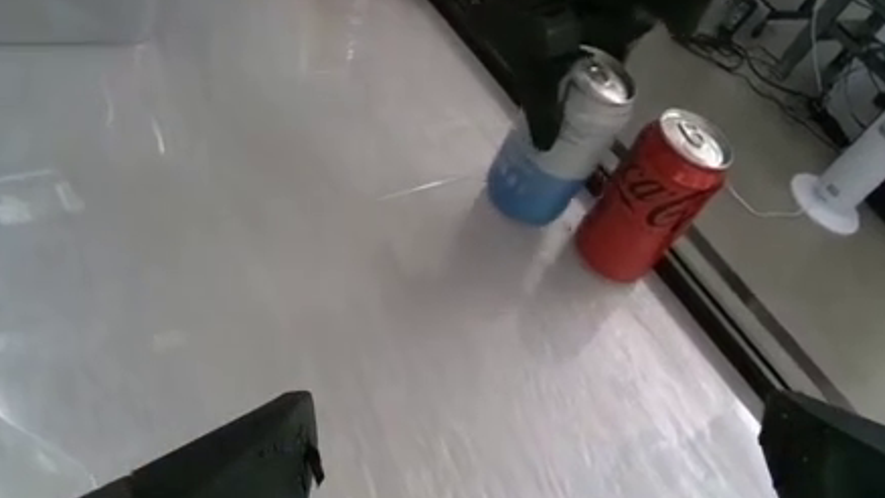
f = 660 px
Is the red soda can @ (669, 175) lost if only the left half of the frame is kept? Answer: Yes.
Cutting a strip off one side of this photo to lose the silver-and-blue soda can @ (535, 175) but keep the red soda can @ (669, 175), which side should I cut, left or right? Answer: Left.
